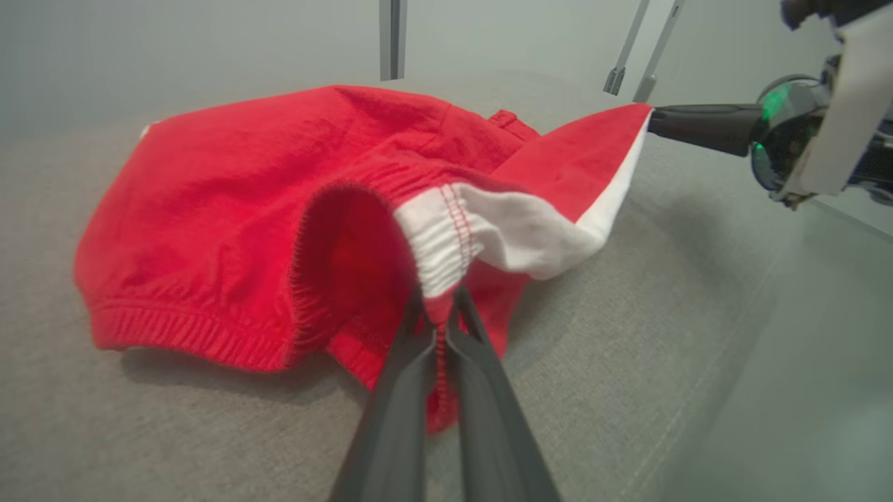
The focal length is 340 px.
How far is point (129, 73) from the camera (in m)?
0.476
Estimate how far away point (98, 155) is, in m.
0.226
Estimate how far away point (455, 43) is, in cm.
79.2
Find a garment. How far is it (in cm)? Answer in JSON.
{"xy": [193, 259], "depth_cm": 14.6}
